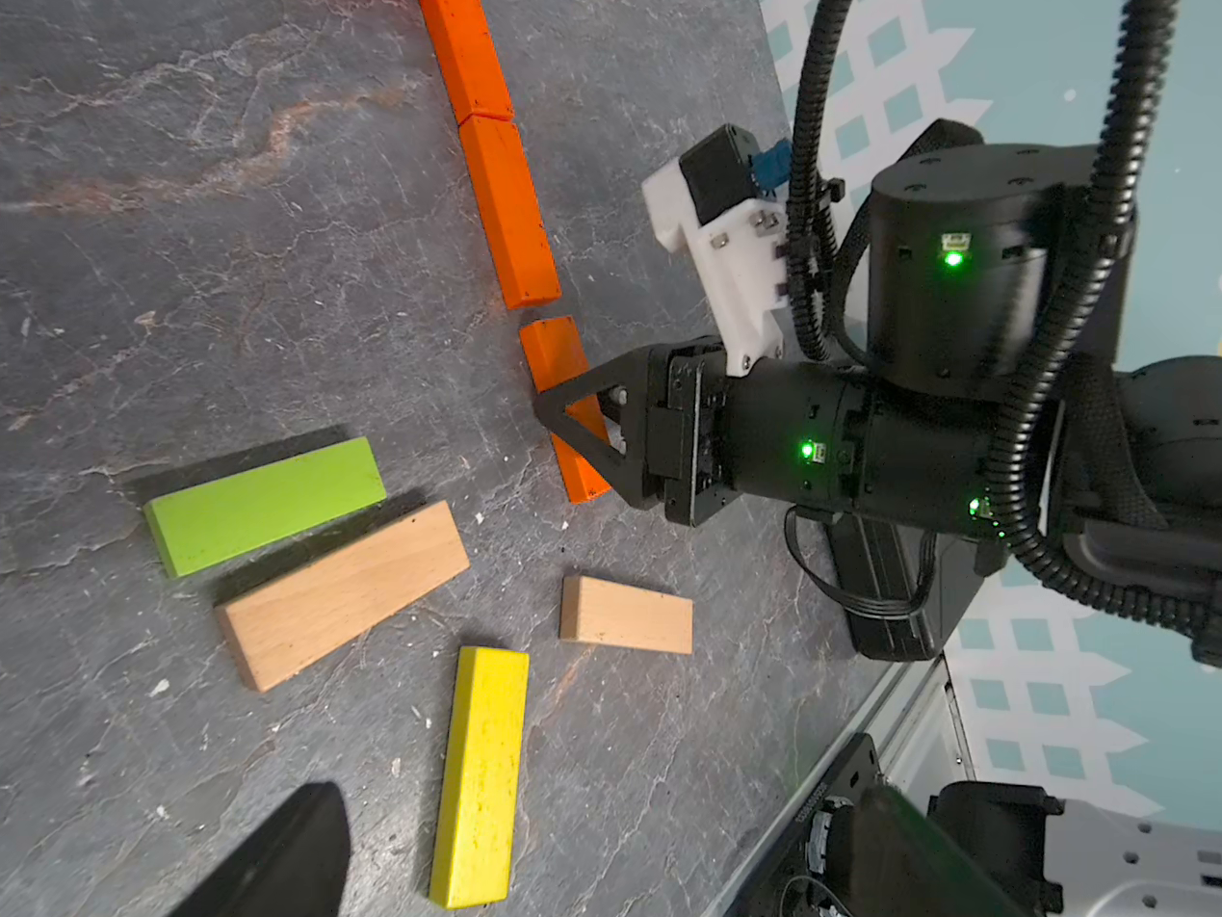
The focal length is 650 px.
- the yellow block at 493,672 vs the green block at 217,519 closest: the green block
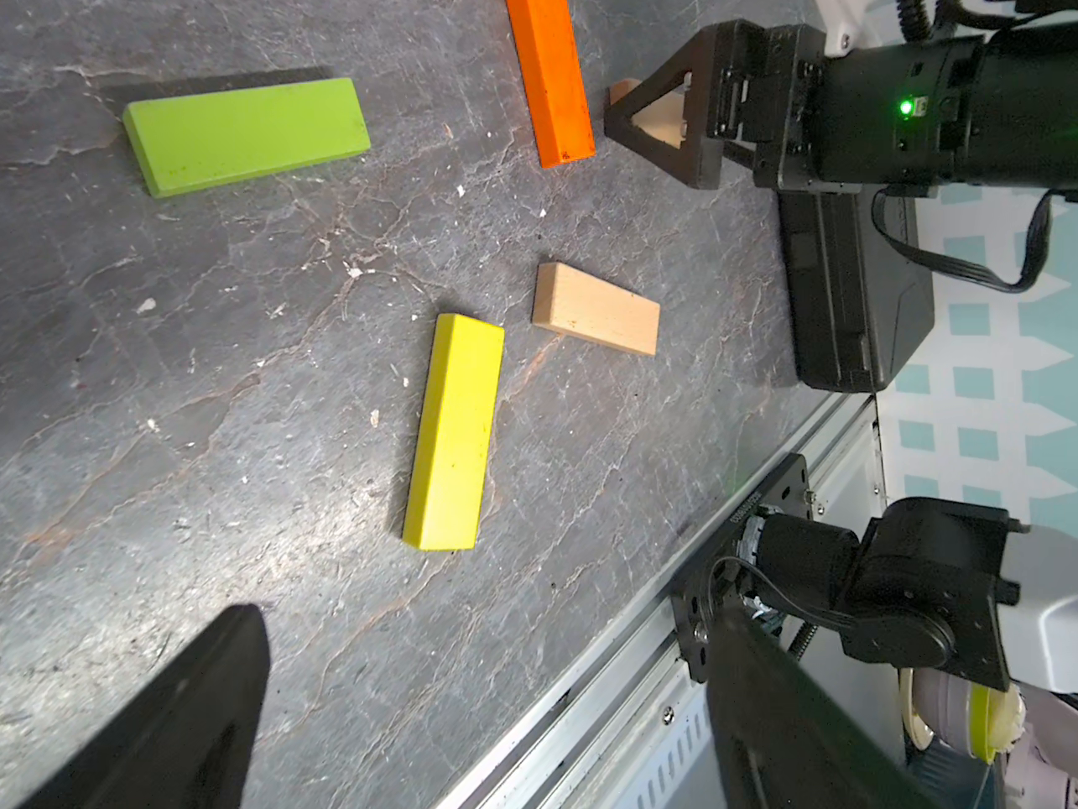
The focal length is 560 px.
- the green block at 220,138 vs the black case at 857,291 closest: the green block
